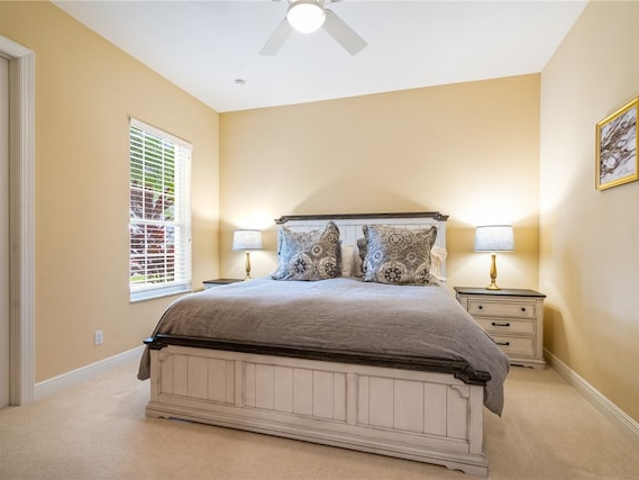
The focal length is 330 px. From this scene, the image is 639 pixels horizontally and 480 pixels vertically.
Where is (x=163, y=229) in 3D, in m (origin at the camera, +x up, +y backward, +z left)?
(0.11, -3.65, 1.73)

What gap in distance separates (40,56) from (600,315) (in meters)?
4.38

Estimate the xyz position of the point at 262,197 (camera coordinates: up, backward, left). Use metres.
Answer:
(0.56, -4.35, 0.76)

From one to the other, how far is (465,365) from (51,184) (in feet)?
9.91

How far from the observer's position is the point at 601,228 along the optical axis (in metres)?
2.30

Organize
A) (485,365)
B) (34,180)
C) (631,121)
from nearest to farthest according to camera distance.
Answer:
1. (485,365)
2. (631,121)
3. (34,180)

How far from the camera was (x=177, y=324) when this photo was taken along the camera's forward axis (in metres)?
2.08

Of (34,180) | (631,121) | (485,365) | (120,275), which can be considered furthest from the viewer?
(120,275)

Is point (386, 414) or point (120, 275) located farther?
point (120, 275)

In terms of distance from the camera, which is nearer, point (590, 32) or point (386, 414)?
point (386, 414)

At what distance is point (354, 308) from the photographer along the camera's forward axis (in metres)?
1.86

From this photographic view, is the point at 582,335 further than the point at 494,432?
Yes

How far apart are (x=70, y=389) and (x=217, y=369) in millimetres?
1417

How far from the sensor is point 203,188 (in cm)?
422

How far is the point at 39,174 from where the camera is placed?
7.81 ft

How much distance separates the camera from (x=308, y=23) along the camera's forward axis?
1950 millimetres

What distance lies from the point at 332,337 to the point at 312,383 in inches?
11.6

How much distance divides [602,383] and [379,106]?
327 centimetres

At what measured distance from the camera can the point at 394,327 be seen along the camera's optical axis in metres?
1.73

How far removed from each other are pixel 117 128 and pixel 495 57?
3607 millimetres

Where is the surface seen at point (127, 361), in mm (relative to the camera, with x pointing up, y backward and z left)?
(-1142, -3099, 1806)

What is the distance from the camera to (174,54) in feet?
10.2

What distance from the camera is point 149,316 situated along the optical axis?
11.2 ft
